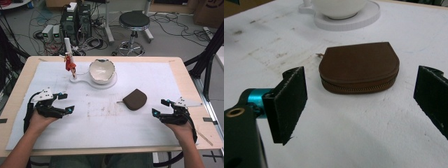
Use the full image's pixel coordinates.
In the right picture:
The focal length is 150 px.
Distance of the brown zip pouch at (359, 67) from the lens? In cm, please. That's 19.1 centimeters.
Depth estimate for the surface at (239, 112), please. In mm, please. Around 71 millimeters.
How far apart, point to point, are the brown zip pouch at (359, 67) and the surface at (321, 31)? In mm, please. That's roughly 193 millimeters.
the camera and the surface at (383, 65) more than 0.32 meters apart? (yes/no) No.
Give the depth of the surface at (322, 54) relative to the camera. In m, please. Somewhere near 0.268 meters.
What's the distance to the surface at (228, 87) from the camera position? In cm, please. Depth: 25.6 centimeters.
